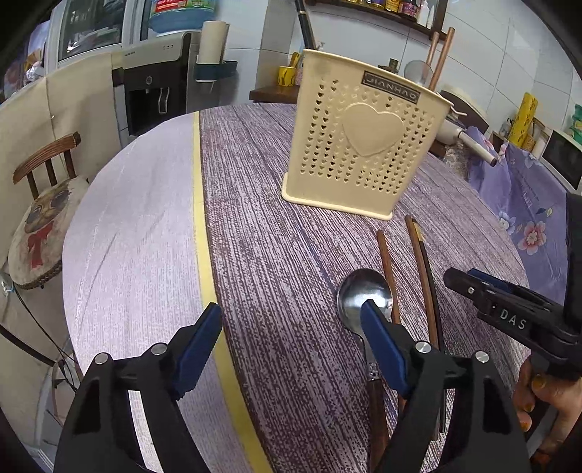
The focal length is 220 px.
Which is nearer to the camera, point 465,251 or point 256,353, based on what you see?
point 256,353

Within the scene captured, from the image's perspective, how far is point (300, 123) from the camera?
0.561 feet

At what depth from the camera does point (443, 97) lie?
70.3 cm

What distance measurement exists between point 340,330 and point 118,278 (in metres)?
0.18

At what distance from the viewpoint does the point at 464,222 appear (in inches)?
11.36

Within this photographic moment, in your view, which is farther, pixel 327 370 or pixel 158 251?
pixel 158 251

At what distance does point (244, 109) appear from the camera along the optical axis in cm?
46.0

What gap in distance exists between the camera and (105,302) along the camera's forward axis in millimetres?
121

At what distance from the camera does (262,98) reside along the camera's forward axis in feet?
2.33

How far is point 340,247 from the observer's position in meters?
0.20

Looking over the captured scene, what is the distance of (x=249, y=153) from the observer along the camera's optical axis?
29.6 centimetres

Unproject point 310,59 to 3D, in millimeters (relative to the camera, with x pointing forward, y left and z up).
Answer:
(126, -14, 140)

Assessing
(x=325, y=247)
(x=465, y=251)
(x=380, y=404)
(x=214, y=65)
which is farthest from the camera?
(x=214, y=65)

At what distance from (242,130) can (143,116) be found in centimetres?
65.4

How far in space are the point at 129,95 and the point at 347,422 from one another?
1.05m

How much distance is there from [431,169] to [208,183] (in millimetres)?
459

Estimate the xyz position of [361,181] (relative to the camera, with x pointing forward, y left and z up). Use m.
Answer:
(0.209, -0.070, 0.063)
